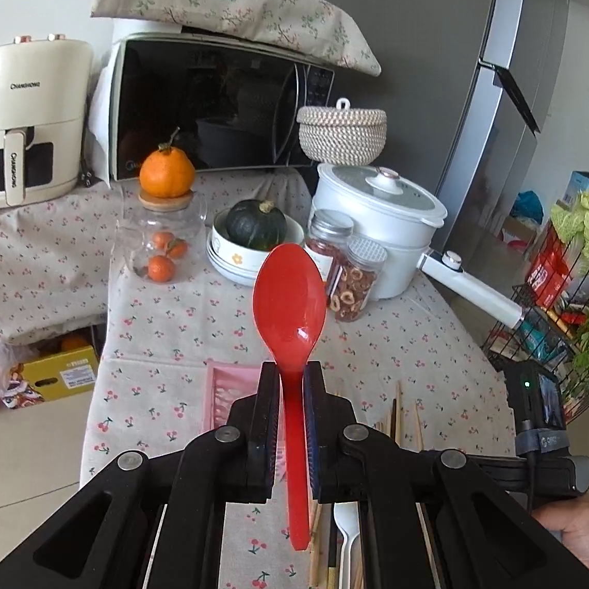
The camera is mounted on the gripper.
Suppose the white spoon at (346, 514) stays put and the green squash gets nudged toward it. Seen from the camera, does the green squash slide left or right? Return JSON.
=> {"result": "right"}
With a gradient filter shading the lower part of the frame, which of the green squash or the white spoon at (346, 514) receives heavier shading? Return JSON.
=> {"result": "the white spoon"}
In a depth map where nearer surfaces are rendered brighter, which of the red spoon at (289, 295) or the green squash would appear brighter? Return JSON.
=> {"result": "the red spoon"}
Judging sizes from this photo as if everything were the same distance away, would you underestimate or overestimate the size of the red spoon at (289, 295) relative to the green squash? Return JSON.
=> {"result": "overestimate"}
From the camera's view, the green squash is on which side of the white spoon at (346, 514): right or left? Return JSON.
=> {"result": "left"}
